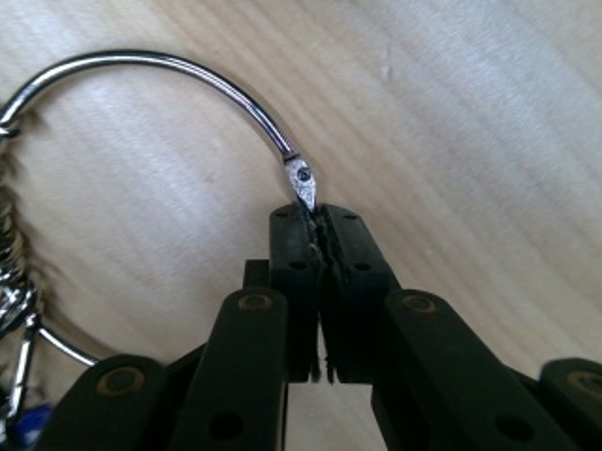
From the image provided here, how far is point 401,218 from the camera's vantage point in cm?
11.2

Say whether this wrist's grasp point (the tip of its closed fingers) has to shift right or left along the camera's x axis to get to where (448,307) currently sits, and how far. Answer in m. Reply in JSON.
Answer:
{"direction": "right", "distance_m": 0.024}

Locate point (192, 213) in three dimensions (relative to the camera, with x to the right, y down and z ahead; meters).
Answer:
(-0.029, -0.003, 0.108)

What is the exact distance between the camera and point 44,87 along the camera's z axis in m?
0.095

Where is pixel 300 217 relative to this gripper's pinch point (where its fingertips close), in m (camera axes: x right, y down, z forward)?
(-0.003, -0.008, -0.020)

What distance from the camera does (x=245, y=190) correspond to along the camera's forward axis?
0.353ft

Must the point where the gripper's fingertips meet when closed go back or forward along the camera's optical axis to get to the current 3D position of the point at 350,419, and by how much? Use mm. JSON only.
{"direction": "forward", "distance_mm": 20}

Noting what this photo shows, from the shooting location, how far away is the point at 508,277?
4.70 inches

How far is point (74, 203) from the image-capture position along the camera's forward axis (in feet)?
0.347

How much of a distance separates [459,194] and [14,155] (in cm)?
11.7

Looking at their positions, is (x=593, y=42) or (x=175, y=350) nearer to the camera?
(x=593, y=42)

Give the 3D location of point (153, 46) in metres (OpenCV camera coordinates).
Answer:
(-0.035, -0.043, 0.095)

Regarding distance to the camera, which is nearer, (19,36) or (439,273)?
(19,36)

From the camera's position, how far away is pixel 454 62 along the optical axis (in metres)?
0.100

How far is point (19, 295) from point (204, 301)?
0.165 ft

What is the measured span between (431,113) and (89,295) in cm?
10.6

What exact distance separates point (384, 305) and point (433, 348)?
1.3cm

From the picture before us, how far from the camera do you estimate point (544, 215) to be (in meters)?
0.114

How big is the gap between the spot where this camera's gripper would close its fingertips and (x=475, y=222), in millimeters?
45

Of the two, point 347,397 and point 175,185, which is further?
point 347,397

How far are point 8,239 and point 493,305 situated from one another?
136 mm

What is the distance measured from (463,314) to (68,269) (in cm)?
11.5

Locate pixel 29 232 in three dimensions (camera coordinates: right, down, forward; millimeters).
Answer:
(-74, 2, 107)

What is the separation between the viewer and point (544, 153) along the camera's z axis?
0.108 metres

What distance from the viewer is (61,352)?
11.8cm
